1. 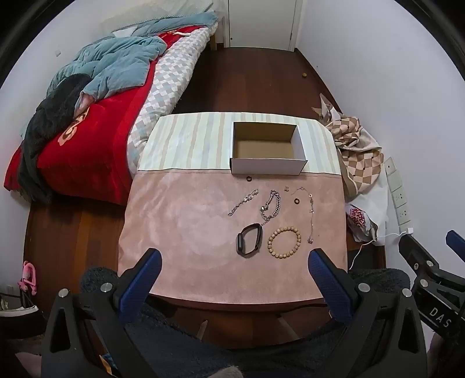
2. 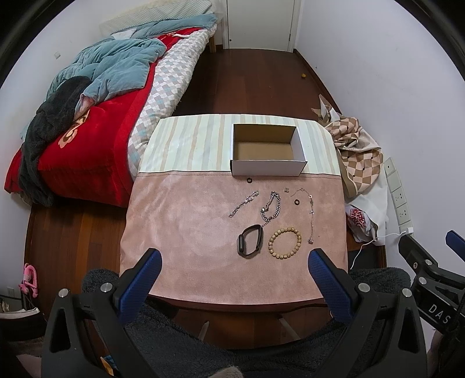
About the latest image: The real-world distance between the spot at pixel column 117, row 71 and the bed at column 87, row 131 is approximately 326 mm.
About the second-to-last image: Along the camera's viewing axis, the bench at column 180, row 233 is 388 mm out.
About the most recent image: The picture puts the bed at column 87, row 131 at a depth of 476 mm.
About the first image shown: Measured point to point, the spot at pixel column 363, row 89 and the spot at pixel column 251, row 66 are 1154 mm apart.
